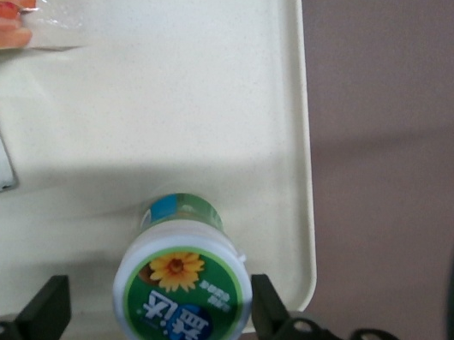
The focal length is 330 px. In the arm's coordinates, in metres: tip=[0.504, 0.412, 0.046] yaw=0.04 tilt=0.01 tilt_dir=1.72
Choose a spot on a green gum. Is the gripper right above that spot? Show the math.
Green gum: at (182, 298)
Spot straight below the gripper: (162, 279)
Offset right in the picture ~ 0.009 m
Offset up in the picture ~ 0.006 m, ignoring height (the point only appears below the landing spot because of the viewpoint)
Picture right, in the arm's axes = (cos(yaw), sin(yaw)) = (cos(0.04), sin(0.04)) = (0.999, 0.040)
Picture up, in the arm's axes = (-sin(yaw), cos(yaw)) = (-0.040, 0.999)
Move = offset right * picture right + offset up * picture up = 0.009 * (0.999, 0.040) + 0.006 * (-0.040, 0.999) = (0.009, 0.006) m
Target = tip + move = (0.504, 0.412) + (0.009, 0.006) = (0.513, 0.418) m
Distance to move = sqrt(0.009**2 + 0.006**2) = 0.011 m
Lined up (within 0.02 m)? 0.011 < 0.02, so yes
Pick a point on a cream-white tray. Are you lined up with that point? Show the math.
Cream-white tray: at (162, 88)
Spot straight below the gripper: (162, 279)
Offset right in the picture ~ -0.002 m
Offset up in the picture ~ 0.094 m
Picture right, in the arm's axes = (cos(yaw), sin(yaw)) = (cos(0.04), sin(0.04)) = (0.999, 0.040)
Picture up, in the arm's axes = (-sin(yaw), cos(yaw)) = (-0.040, 0.999)
Move = offset right * picture right + offset up * picture up = -0.002 * (0.999, 0.040) + 0.094 * (-0.040, 0.999) = (-0.006, 0.094) m
Target = tip + move = (0.504, 0.412) + (-0.006, 0.094) = (0.498, 0.506) m
Distance to move = sqrt((-0.006)**2 + 0.094**2) = 0.094 m
Lined up (within 0.02 m)? 0.094 >= 0.02, so no
